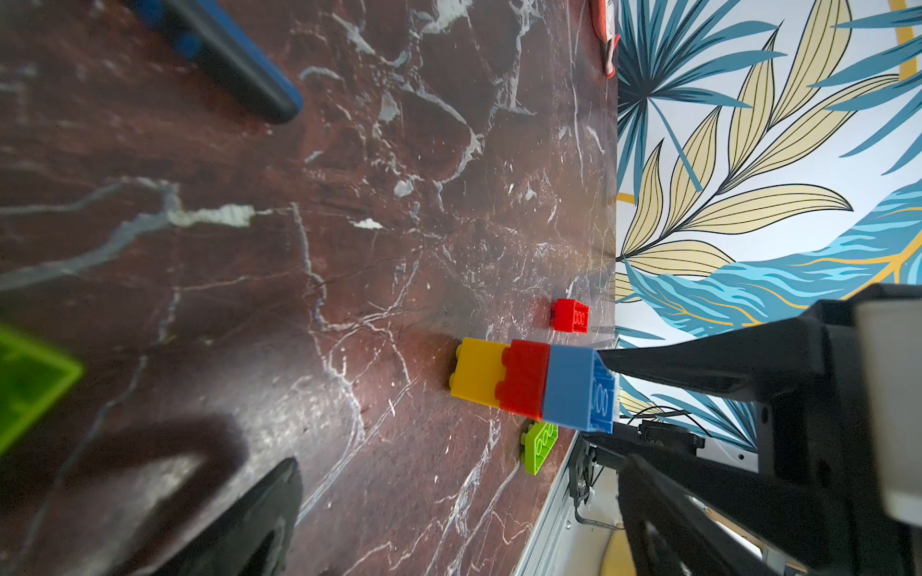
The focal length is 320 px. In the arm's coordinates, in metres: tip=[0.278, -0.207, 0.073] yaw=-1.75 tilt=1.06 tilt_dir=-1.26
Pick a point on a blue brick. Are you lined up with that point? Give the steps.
Blue brick: at (577, 406)
Going straight down, the gripper lands at: (335, 421)
Error right in the picture ~ 0.058 m
Error up in the picture ~ 0.002 m
Picture right, in the arm's axes = (cos(yaw), sin(yaw)) = (cos(-1.75), sin(-1.75)) = (-0.178, -0.984)
Picture up, in the arm's axes = (-sin(yaw), cos(yaw)) = (0.984, -0.178)
Move = error right * picture right + error up * picture up = 0.058 * (-0.178, -0.984) + 0.002 * (0.984, -0.178) = (-0.008, -0.057) m
Goal = tip + move = (0.278, -0.207) + (-0.008, -0.057) = (0.270, -0.264) m
Length of the move = sqrt((-0.008)**2 + (-0.057)**2) = 0.058 m
Lined up (within 0.02 m)? 0.058 >= 0.02, so no
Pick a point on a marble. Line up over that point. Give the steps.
Marble: at (260, 272)
Going straight down, the gripper lands at: (335, 421)
Error right in the picture ~ -0.026 m
Error up in the picture ~ 0.054 m
Picture right, in the arm's axes = (cos(yaw), sin(yaw)) = (cos(-1.75), sin(-1.75)) = (-0.178, -0.984)
Picture up, in the arm's axes = (-sin(yaw), cos(yaw)) = (0.984, -0.178)
Move = error right * picture right + error up * picture up = -0.026 * (-0.178, -0.984) + 0.054 * (0.984, -0.178) = (0.058, 0.016) m
Goal = tip + move = (0.278, -0.207) + (0.058, 0.016) = (0.336, -0.191) m
Length of the move = sqrt(0.058**2 + 0.016**2) = 0.060 m
Lined up already (within 0.02 m)? 0.060 >= 0.02, so no
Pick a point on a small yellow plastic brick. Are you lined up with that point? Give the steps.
Small yellow plastic brick: at (478, 373)
Going straight down, the gripper lands at: (335, 421)
Error right in the picture ~ 0.073 m
Error up in the picture ~ 0.003 m
Picture right, in the arm's axes = (cos(yaw), sin(yaw)) = (cos(-1.75), sin(-1.75)) = (-0.178, -0.984)
Picture up, in the arm's axes = (-sin(yaw), cos(yaw)) = (0.984, -0.178)
Move = error right * picture right + error up * picture up = 0.073 * (-0.178, -0.984) + 0.003 * (0.984, -0.178) = (-0.010, -0.072) m
Goal = tip + move = (0.278, -0.207) + (-0.010, -0.072) = (0.268, -0.279) m
Length of the move = sqrt((-0.010)**2 + (-0.072)**2) = 0.073 m
Lined up (within 0.02 m)? 0.073 >= 0.02, so no
